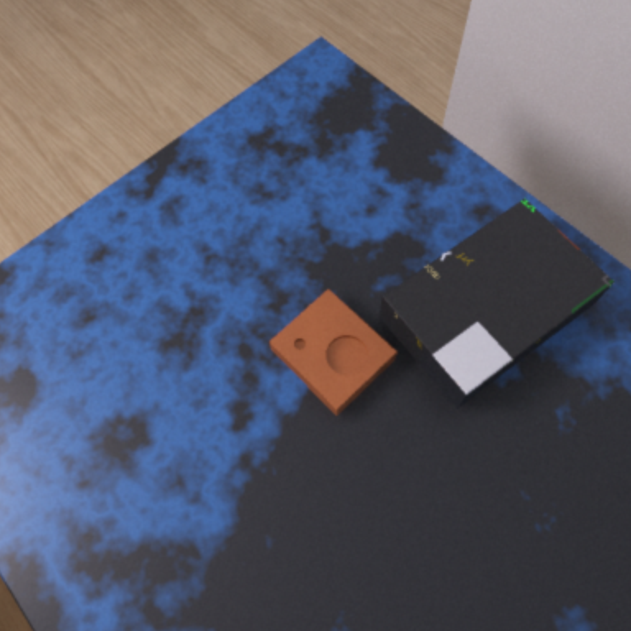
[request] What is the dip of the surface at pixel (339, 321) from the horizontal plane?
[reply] About 0°.
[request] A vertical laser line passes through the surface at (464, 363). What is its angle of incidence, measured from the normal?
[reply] About 0°.
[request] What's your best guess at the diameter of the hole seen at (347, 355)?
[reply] About 1.3 in.
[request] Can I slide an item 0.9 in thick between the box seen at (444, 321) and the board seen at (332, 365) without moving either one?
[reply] No.
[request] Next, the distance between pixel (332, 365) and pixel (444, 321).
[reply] About 3.5 in.
